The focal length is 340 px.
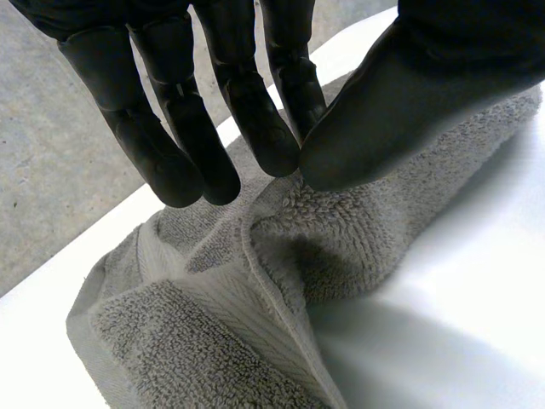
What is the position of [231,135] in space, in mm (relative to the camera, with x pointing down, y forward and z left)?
(-129, 597, 75)

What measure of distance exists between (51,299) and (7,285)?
165 millimetres

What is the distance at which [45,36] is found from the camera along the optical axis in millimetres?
527

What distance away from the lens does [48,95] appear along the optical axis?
1.762 ft

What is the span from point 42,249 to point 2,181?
4.75 inches

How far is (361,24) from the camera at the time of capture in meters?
0.826

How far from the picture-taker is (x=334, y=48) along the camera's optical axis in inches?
30.27

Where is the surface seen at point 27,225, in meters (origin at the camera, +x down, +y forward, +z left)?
(0.029, 0.537, 0.399)

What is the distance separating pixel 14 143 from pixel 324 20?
29.54 inches

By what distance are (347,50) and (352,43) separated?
0.168 feet

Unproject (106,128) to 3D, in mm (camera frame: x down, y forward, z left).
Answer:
(-141, 592, 298)

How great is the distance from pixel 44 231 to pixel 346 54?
0.647 metres

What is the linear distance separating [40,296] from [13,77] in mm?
334

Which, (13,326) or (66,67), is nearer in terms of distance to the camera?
(13,326)

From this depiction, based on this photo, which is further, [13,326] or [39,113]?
[39,113]

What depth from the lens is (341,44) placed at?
76.4cm

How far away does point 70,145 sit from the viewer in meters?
0.561

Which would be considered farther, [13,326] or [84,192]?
[84,192]

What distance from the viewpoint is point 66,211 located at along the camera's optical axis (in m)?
0.569

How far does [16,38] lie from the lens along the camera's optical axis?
50.7cm

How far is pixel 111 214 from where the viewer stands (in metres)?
0.583
